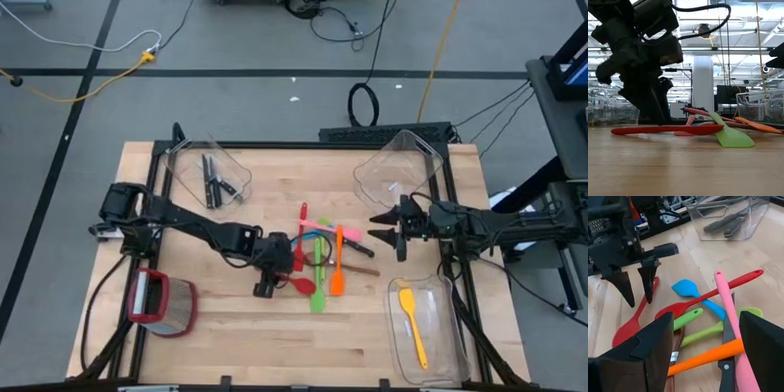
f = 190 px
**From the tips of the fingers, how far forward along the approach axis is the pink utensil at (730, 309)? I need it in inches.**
about 6.0 inches

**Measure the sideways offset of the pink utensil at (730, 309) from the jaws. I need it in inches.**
2.0 inches right

